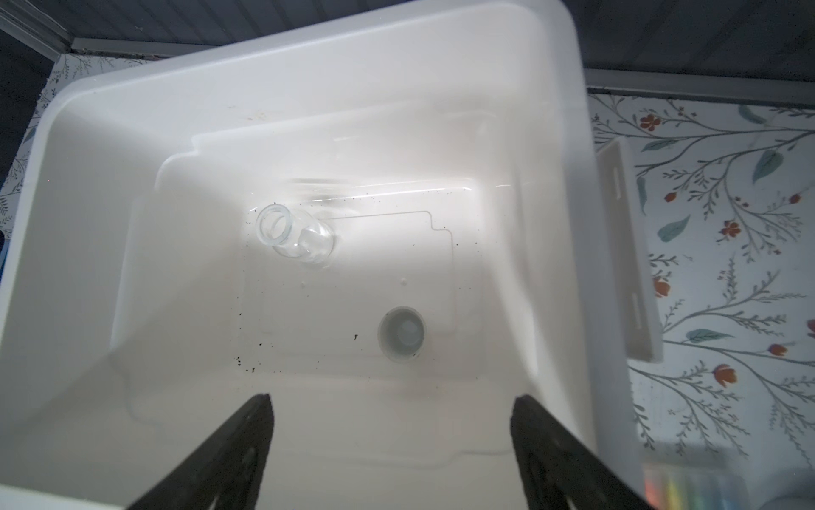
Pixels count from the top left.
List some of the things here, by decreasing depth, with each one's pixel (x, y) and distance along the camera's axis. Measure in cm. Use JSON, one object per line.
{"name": "white plastic bin", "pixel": [386, 226], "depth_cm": 30.4}
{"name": "clear glass bottle", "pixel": [293, 233], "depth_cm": 24.6}

